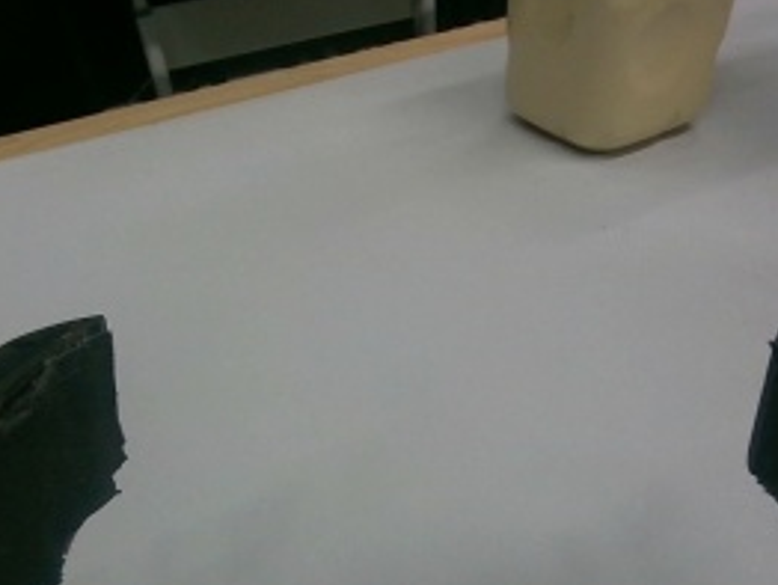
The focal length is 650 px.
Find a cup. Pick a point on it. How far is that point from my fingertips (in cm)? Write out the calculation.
Where the fingertips would meet: pixel (429, 364), depth: about 11.4 cm
Cup: pixel (619, 54), depth: about 28.2 cm
Forward = object depth - fingertip depth = 28.2 - 11.4 = 16.8 cm
Right of the fingertips: about 9.8 cm
Down from the fingertips: about -12.5 cm
Distance = sqrt(forward^2 + right^2 + down^2) = sqrt(16.8^2 + 9.8^2 + (-12.5)^2) = 23.1 cm
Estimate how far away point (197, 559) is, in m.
0.17
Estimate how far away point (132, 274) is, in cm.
26.8
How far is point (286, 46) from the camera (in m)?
1.71
